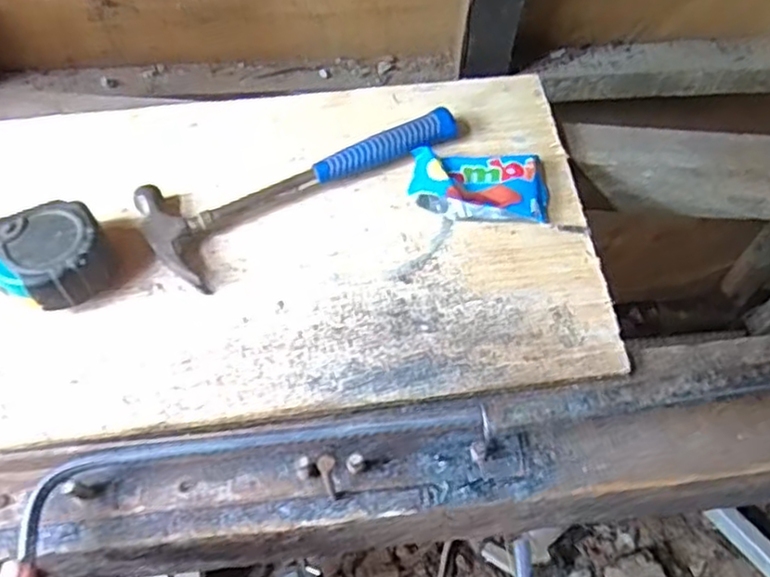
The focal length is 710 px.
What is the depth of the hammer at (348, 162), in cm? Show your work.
Edge pixels: (139, 218), (460, 131)
Real size parallel to the image plane ~ 26.7 cm
Size in pixels = sqrt((460 - 139)**2 + (218 - 131)**2) = 333 px
Depth = focal length * real size / size in pixels = 710 * 26.7 / 333 = 56.9 cm
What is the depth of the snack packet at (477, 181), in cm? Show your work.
Edge pixels: (409, 182), (548, 192)
Real size parallel to the image plane ~ 11.2 cm
Size in pixels = sqrt((548 - 409)**2 + (192 - 182)**2) = 139 px
Depth = focal length * real size / size in pixels = 710 * 11.2 / 139 = 57.2 cm
